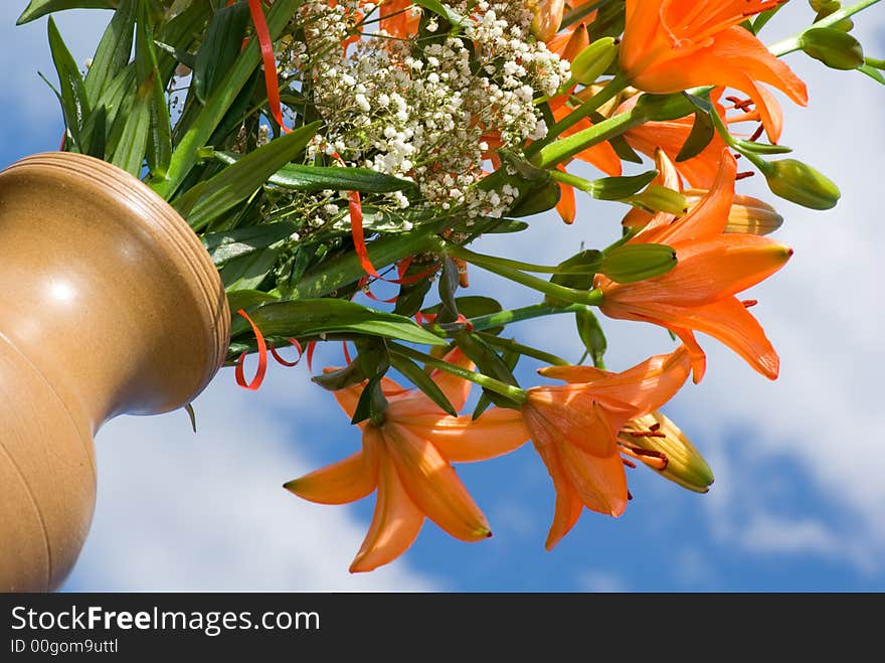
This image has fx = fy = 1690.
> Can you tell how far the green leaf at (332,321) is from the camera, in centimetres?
84.7 centimetres
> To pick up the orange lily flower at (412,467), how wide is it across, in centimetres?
12.4 centimetres
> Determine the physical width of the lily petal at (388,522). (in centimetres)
2.7 centimetres
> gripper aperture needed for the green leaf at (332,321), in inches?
0.7 inches
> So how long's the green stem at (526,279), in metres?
0.086 metres
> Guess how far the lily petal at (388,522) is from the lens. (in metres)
0.922 metres
